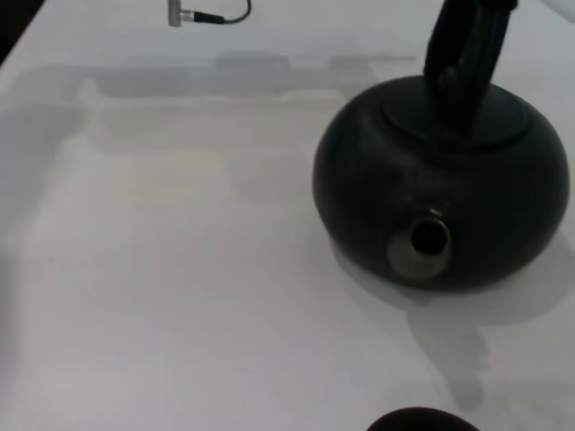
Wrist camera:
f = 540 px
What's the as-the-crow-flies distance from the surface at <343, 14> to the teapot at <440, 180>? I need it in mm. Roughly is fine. 434 mm
